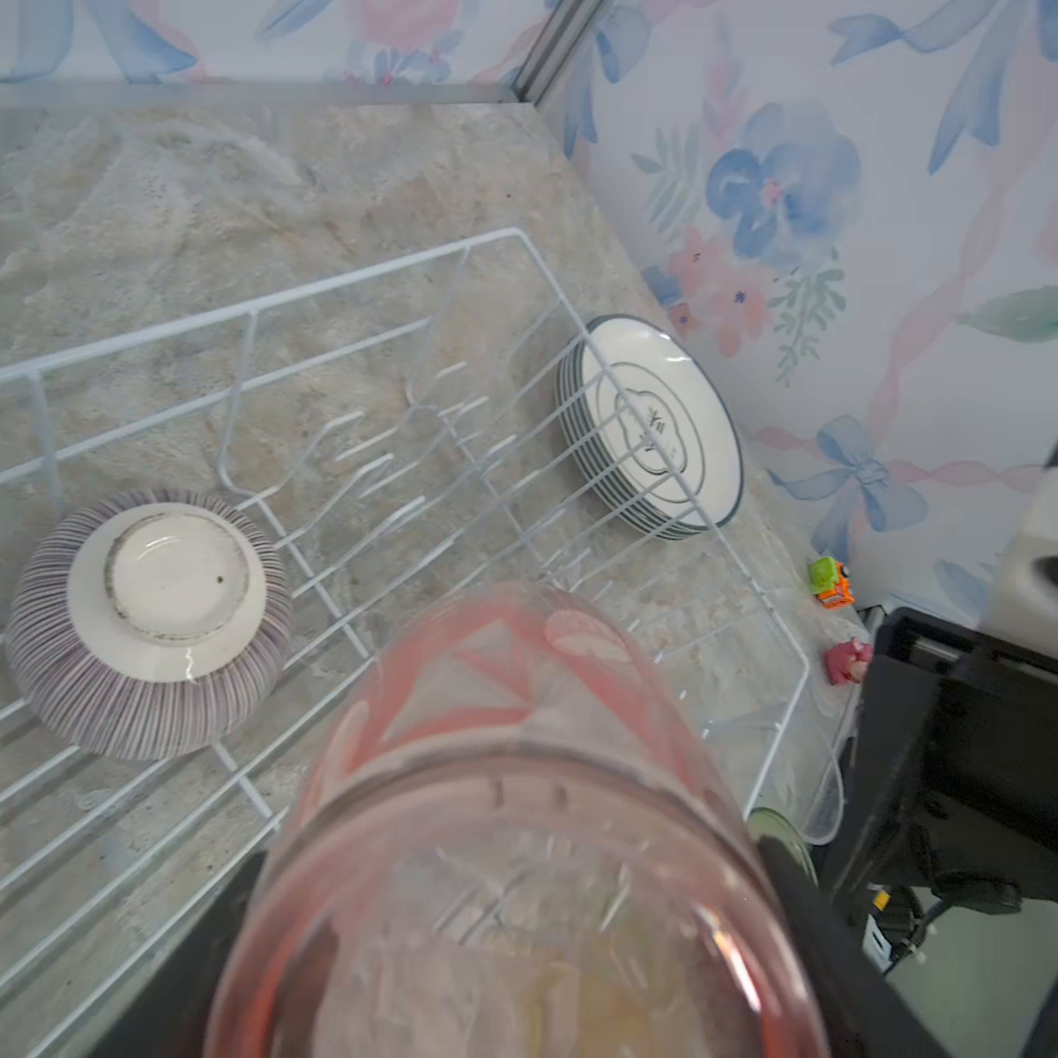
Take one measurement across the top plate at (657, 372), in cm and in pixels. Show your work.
True size: about 20.2 cm
Edges: (597, 318), (723, 524)
Size in the image = sqrt((723 - 597)^2 + (524 - 318)^2) = 241 px
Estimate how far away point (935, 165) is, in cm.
53.7
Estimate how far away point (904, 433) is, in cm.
64.1
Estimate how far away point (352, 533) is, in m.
0.37
